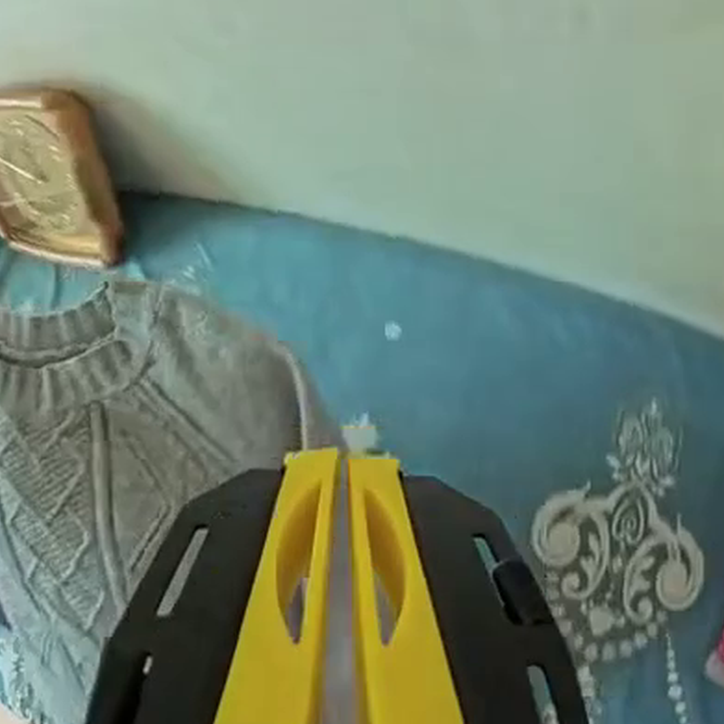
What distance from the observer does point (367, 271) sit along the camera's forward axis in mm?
1081

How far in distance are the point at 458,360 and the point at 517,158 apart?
14.84 inches

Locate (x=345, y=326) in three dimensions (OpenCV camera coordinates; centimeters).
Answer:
(-3.3, -7.1, 104.1)

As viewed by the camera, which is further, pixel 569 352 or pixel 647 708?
pixel 569 352

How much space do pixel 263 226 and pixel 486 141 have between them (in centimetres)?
57.2

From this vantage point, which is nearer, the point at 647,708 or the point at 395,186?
the point at 647,708

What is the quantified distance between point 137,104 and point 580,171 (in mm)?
848

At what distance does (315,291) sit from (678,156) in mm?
712

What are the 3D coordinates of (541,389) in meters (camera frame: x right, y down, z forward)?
(0.330, 0.043, 0.927)

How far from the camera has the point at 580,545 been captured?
812 millimetres

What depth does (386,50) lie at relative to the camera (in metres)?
0.697

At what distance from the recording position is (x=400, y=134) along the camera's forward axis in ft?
2.774

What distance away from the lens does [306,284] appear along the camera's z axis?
1.097 m

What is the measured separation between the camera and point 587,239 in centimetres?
88.5

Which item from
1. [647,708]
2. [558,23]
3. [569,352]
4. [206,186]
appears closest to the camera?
[558,23]

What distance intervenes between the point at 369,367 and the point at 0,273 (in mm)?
1180

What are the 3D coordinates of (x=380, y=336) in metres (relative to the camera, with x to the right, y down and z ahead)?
(0.036, -0.052, 1.020)

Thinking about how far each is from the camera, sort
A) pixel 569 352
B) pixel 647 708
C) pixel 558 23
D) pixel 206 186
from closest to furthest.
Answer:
pixel 558 23 < pixel 647 708 < pixel 569 352 < pixel 206 186

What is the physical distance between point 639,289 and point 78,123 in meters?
1.209

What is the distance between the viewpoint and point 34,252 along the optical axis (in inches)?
52.12

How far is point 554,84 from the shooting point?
626 mm

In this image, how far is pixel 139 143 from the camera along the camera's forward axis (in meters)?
1.096

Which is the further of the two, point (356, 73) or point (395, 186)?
point (395, 186)
